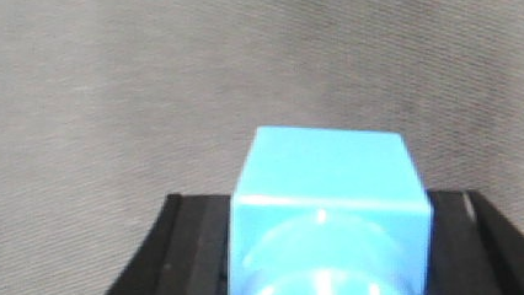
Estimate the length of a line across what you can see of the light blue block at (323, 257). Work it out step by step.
True size ≈ 2.8 cm
Endpoints: (229, 256), (426, 260)
Size in pixels = sqrt((426 - 229)^2 + (260 - 256)^2) = 197 px
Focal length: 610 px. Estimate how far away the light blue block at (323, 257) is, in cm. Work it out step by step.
Depth = focal length * true size / size in pixels = 610 * 2.8 / 197 = 8.7 cm
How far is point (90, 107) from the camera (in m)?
0.219
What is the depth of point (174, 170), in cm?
21.6
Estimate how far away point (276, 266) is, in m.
0.079
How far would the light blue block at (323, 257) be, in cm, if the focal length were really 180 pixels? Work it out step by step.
Depth = focal length * true size / size in pixels = 180 * 2.8 / 197 = 2.6 cm
